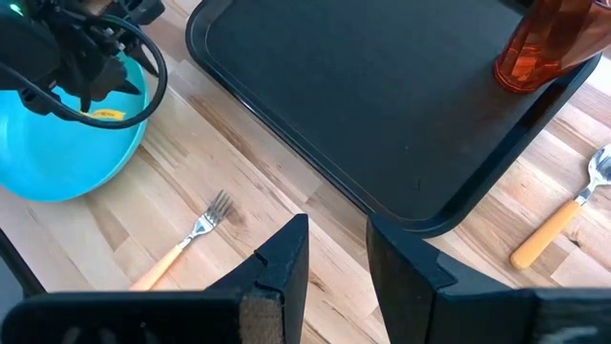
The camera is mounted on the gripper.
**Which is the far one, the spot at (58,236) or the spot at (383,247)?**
the spot at (58,236)

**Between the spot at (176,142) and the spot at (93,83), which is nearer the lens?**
the spot at (93,83)

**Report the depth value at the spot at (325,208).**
38.7 cm

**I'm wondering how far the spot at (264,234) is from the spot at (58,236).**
30.3 cm

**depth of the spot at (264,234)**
39.2 cm

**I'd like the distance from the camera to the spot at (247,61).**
44.0 cm

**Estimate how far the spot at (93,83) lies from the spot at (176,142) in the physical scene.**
14.2 cm

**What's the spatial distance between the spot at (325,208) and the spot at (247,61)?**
23.6 cm

